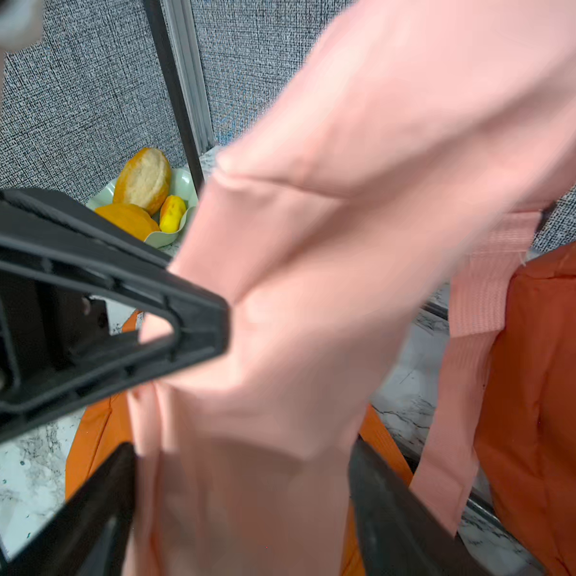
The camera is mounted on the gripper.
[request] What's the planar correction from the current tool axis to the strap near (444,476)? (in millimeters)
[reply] right: 160; down: 162
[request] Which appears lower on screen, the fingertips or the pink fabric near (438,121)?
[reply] the fingertips
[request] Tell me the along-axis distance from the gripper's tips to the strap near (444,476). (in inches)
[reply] 4.2
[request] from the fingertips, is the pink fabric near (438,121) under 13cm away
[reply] yes
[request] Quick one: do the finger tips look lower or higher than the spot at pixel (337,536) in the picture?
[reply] higher
